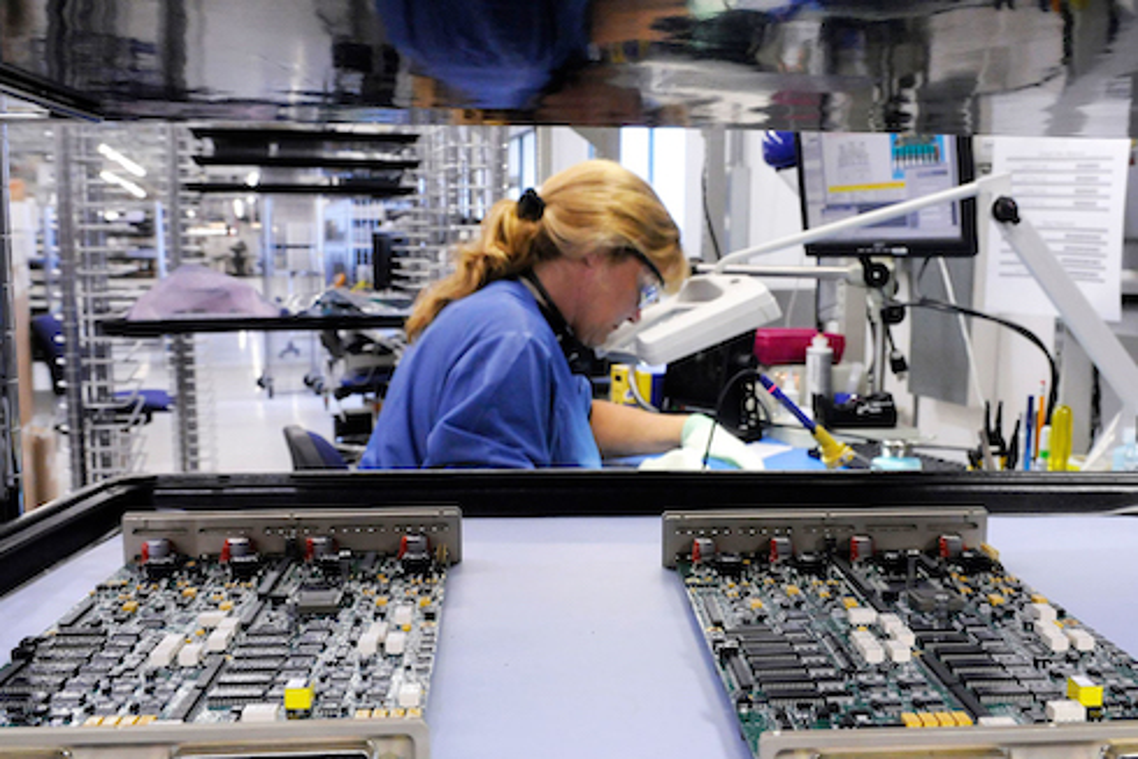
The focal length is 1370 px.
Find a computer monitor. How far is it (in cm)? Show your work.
Location: (881, 186)
Opposite edges: (800, 177), (974, 207)
Size in the image = √((974 − 800)² + (207 − 177)²) = 177 px
Real size ≈ 39.1 cm
Distance = focal length × real size / size in the image = 1370 × 39.1 / 177 = 302.6 cm
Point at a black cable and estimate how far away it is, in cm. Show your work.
Location: (1002, 323)
Opposite edges: (892, 302), (1057, 377)
Size in the image = √((1057 − 892)² + (377 − 302)²) = 181 px
Real size ≈ 35.7 cm
Distance = focal length × real size / size in the image = 1370 × 35.7 / 181 = 270.2 cm
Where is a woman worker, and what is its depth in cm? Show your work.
Location: (533, 333)
Opposite edges: (433, 465), (646, 184)
Size in the image = √((646 − 433)² + (465 − 184)²) = 353 px
Real size ≈ 68.6 cm
Distance = focal length × real size / size in the image = 1370 × 68.6 / 353 = 266.2 cm
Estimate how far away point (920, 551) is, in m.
1.67
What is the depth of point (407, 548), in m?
1.67
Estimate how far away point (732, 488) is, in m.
1.85
